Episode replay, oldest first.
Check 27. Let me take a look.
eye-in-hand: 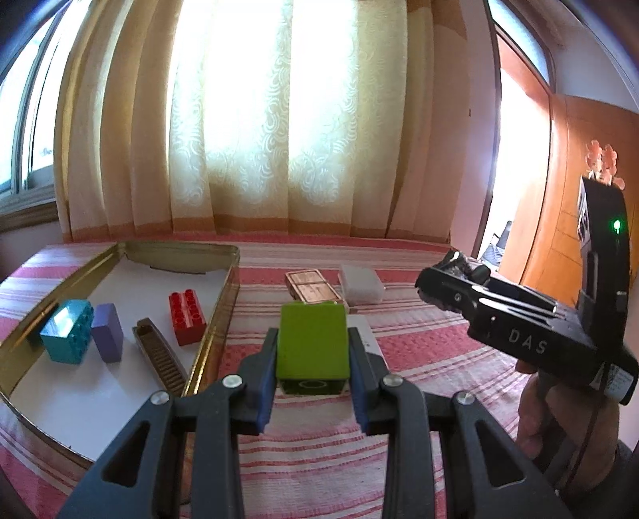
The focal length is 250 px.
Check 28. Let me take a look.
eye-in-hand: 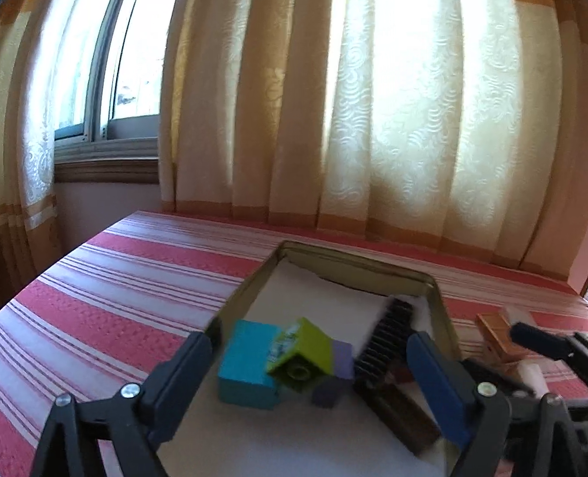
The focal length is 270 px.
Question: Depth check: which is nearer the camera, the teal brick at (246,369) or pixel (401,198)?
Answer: The teal brick at (246,369).

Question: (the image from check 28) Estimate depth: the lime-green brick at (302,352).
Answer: Looks like 6 inches.

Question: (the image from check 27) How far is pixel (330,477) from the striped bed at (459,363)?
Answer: That's roughly 7 inches.

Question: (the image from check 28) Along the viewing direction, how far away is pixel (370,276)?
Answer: The depth is 13 inches.

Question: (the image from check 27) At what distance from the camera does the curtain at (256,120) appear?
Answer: Around 16 inches.

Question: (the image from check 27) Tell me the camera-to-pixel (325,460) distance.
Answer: I'd say 5 inches.

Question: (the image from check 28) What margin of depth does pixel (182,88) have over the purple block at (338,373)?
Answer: Something like 11 inches.

